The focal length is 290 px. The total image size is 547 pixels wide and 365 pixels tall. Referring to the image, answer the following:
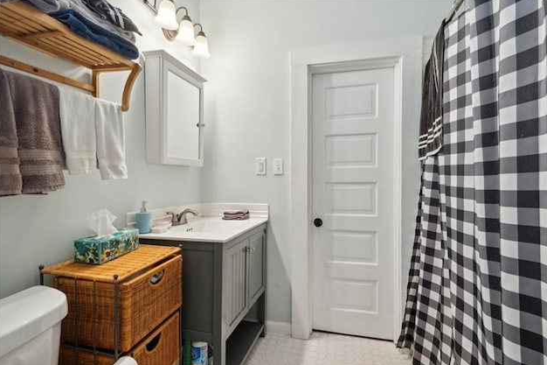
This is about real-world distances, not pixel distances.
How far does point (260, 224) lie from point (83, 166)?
1.18m

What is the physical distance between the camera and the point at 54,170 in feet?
3.18

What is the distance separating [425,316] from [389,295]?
0.47 metres

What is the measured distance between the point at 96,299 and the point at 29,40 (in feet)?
3.12

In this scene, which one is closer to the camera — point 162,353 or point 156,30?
point 162,353

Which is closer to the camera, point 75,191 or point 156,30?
point 75,191

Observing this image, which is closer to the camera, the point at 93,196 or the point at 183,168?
the point at 93,196

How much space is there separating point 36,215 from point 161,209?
2.40 ft

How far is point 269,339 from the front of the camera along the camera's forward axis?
2.10 m

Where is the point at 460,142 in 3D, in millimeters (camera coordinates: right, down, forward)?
(784, -168, 1212)

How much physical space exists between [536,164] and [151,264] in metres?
1.29

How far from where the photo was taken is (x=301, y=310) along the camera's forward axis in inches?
82.9

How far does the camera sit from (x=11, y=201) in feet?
3.35

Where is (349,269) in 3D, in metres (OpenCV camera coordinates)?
(0.55, 0.63, 2.12)

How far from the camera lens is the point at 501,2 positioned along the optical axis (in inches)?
29.1

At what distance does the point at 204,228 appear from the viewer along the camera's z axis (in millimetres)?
2031

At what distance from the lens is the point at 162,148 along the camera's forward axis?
168 centimetres

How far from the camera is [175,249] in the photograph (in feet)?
4.54

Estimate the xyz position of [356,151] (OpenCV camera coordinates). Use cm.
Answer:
(59, -22, 208)

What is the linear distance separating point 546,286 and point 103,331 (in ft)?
4.27

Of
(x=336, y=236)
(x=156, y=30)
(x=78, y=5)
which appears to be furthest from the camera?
(x=336, y=236)

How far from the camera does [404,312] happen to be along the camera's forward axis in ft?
6.40

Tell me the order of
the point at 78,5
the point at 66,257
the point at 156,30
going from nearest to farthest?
the point at 78,5 → the point at 66,257 → the point at 156,30
